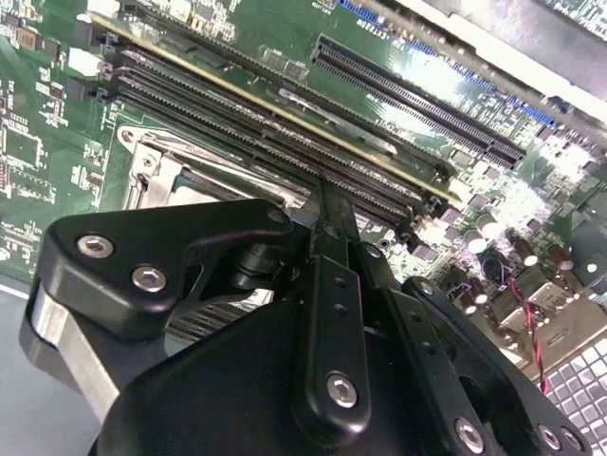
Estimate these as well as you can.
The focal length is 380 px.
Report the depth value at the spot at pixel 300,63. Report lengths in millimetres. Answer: approx. 143 mm
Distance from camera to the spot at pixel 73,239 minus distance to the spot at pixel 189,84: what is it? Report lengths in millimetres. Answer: approx. -77 mm
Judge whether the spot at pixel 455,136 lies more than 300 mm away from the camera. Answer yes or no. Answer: no
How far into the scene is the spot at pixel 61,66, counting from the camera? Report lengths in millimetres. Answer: approx. 151 mm
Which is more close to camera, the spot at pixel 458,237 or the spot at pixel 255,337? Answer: the spot at pixel 255,337
